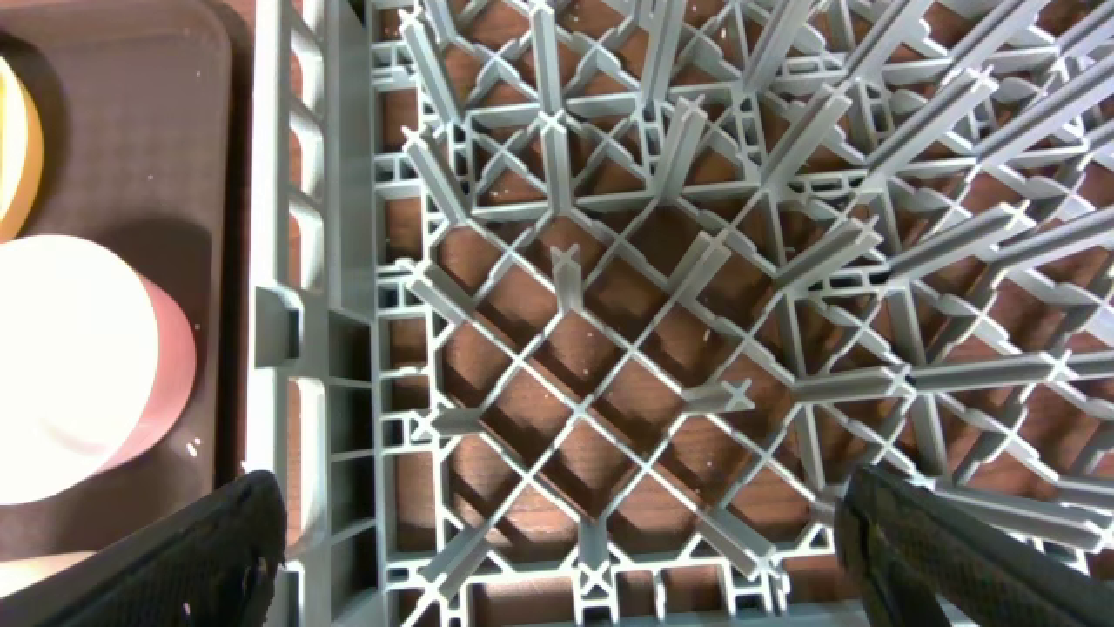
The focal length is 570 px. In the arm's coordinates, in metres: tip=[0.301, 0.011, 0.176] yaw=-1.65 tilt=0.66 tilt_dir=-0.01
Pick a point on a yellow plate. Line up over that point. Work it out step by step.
Yellow plate: at (28, 159)
Going straight down, the gripper lands at: (575, 469)
Gap right in the picture ≈ -0.299 m
Gap up in the picture ≈ 0.163 m
Picture right, in the arm's axes = (cos(yaw), sin(yaw)) = (cos(-1.65), sin(-1.65)) = (-0.079, -0.997)
Picture up, in the arm's axes = (-sin(yaw), cos(yaw)) = (0.997, -0.079)
Move = gap right · picture right + gap up · picture up = -0.299 · (-0.079, -0.997) + 0.163 · (0.997, -0.079) = (0.186, 0.285) m
Target = tip + move = (0.301, 0.011) + (0.186, 0.285) = (0.487, 0.296) m
Distance to move = √(0.186² + 0.285²) = 0.340 m
Lined up before moving (within 0.02 m)? 0.340 ≥ 0.02, so no
